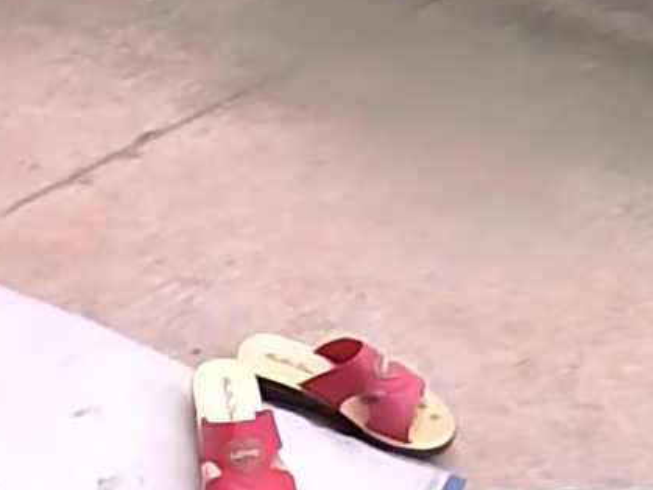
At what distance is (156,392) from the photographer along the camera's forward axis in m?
1.023

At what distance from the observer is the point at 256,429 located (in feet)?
2.896

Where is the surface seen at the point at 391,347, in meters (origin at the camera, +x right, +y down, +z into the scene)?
(0.072, 0.113, 1.116)

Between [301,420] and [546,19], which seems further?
[546,19]

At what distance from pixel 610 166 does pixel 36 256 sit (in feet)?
2.636

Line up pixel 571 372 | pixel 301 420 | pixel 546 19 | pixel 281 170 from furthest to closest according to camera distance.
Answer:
1. pixel 546 19
2. pixel 281 170
3. pixel 571 372
4. pixel 301 420

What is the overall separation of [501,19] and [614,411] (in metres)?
1.011

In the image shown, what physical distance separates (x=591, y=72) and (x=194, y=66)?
66.6 cm

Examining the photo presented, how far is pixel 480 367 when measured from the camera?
1097 millimetres

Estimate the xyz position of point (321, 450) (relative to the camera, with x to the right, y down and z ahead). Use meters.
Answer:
(-0.005, 0.202, 0.991)

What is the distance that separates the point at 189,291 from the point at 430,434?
13.26 inches

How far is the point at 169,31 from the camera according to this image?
172.0 cm

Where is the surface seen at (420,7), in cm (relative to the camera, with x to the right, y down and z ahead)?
(17.7, -45.2, 191.3)

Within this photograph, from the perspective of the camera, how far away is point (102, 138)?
4.831ft

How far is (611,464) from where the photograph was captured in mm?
1010

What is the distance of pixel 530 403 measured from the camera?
3.504ft

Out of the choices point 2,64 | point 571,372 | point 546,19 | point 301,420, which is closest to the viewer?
point 301,420

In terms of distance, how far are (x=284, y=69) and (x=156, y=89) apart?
206 mm

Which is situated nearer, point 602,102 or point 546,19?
point 602,102

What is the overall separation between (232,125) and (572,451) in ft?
2.268

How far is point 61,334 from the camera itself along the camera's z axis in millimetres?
1074

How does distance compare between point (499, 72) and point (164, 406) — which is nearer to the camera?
point (164, 406)

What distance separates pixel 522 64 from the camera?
172.0cm
